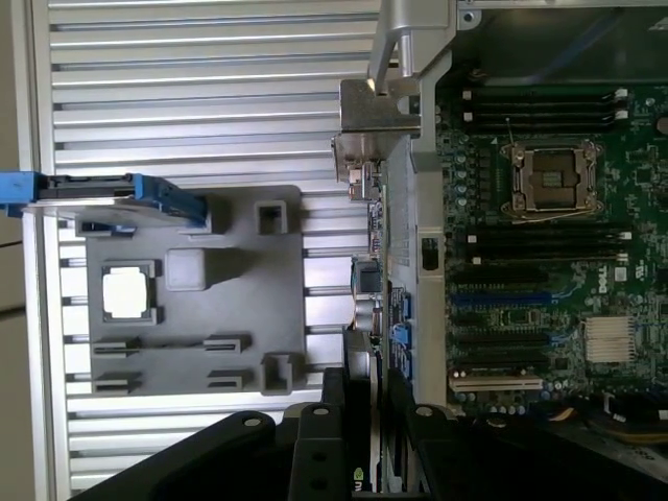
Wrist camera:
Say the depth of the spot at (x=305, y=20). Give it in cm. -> 41.6
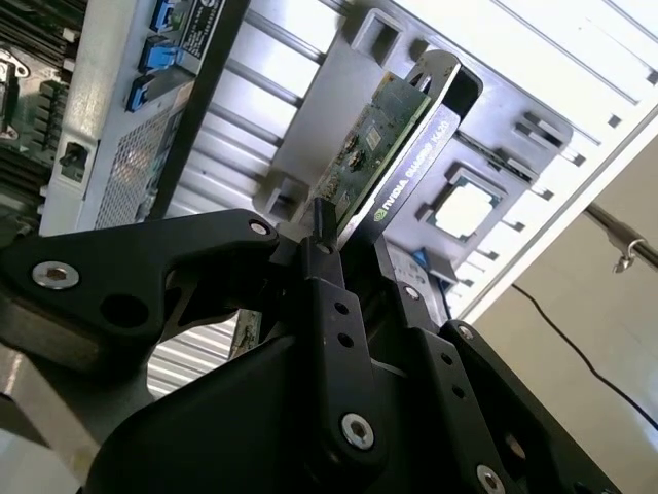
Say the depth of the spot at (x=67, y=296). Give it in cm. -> 6.3
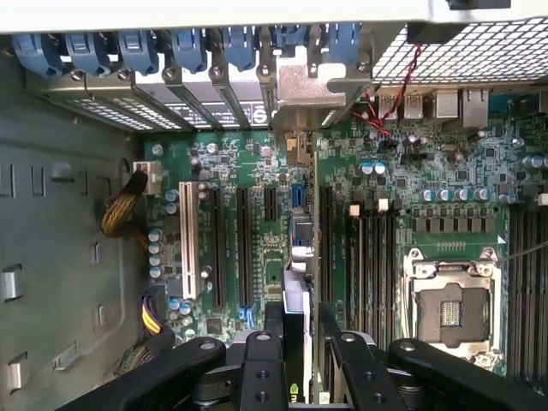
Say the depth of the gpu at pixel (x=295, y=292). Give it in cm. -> 15.7
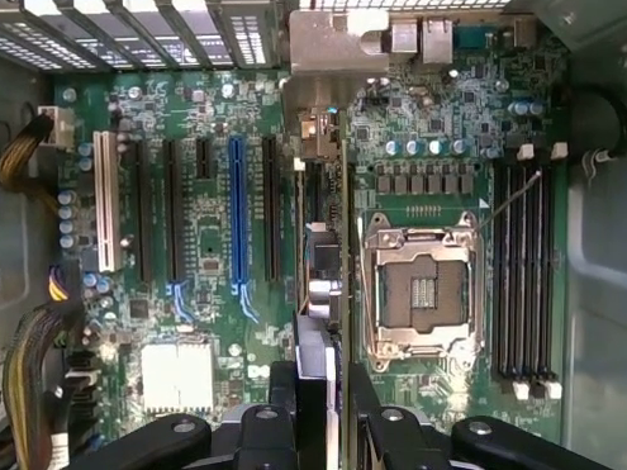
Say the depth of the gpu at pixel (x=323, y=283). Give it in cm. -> 17.2
